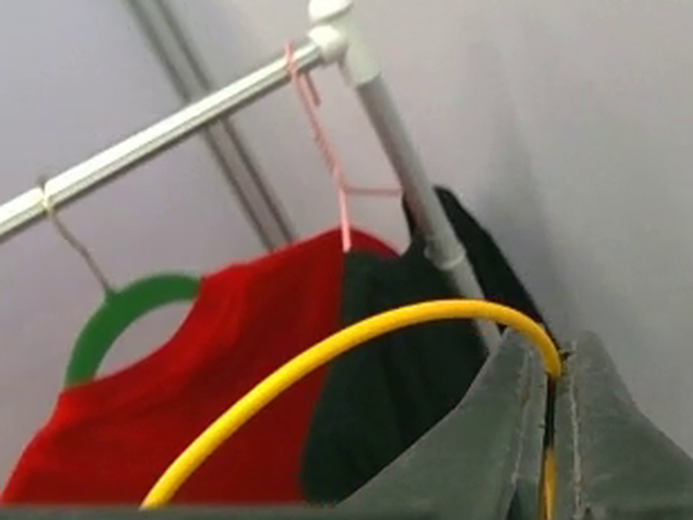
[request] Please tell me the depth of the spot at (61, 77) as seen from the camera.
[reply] ~0.930 metres.
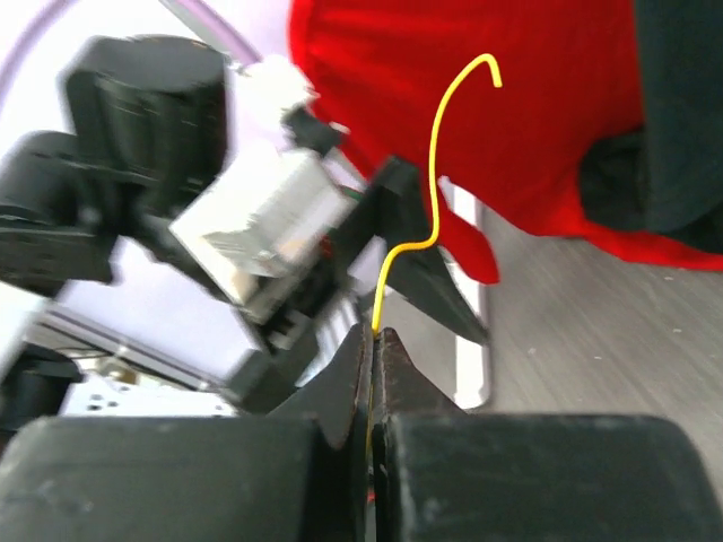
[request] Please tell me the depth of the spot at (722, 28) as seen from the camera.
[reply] ~0.188 metres.
